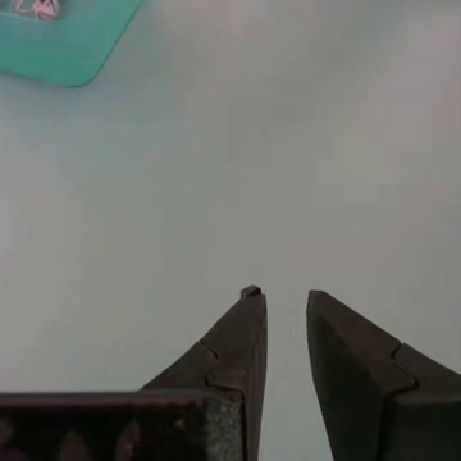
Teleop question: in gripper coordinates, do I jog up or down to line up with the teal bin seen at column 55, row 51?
up
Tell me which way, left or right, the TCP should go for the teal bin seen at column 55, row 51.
left
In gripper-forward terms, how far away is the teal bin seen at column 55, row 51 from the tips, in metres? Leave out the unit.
0.250
